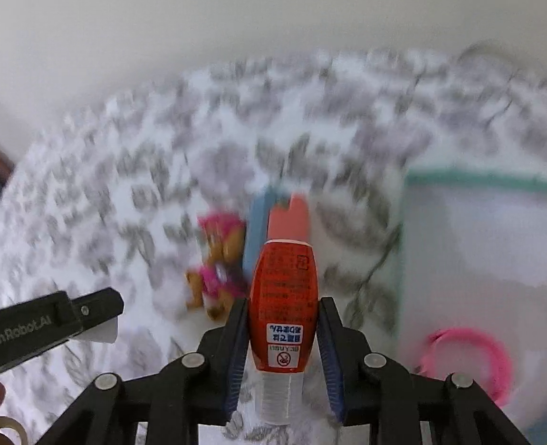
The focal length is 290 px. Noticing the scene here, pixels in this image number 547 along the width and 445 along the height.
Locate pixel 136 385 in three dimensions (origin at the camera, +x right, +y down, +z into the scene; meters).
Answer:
(-0.039, 0.046, 0.067)

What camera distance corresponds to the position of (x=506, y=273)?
149mm

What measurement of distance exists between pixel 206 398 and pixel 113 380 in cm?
2.7

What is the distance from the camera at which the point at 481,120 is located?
0.693 ft

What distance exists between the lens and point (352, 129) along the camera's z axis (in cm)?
24.8

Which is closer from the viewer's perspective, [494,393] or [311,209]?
[494,393]

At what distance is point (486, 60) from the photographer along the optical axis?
24.6 cm

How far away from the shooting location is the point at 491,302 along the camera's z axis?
0.478ft

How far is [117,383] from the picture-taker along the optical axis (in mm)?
62

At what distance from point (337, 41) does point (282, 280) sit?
1.177ft

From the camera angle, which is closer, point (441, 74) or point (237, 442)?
point (237, 442)

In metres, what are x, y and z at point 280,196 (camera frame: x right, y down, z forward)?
(0.005, -0.018, 0.207)

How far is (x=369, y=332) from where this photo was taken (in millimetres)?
168

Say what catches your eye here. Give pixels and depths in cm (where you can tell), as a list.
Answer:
- teal-rimmed tray (513, 184): 15.6 cm
- orange bottle (284, 303): 10.7 cm
- tape roll (6, 441)
- pink wristband (470, 360): 13.4 cm
- blanket (123, 198): 30.3 cm

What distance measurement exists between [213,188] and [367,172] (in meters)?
0.14

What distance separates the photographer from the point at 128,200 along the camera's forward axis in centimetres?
29.9

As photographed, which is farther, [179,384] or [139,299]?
[139,299]

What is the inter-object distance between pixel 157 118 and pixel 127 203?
0.14 m
